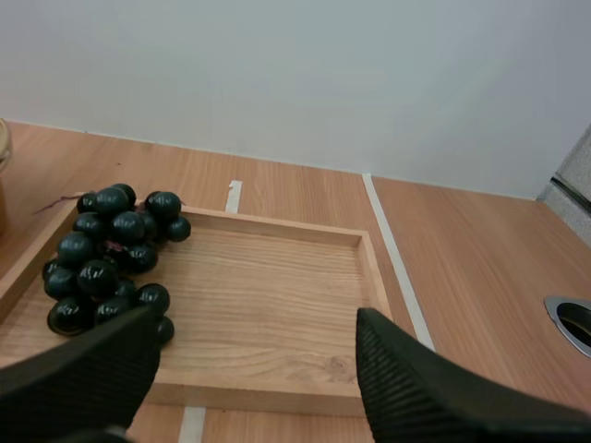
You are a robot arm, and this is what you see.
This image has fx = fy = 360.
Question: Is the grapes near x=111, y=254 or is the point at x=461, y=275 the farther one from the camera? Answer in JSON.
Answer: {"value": "point at x=461, y=275"}

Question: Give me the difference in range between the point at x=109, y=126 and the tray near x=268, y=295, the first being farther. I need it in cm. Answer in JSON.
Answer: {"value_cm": 15}

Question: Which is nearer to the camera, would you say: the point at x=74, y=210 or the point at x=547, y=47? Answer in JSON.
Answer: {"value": "point at x=74, y=210"}

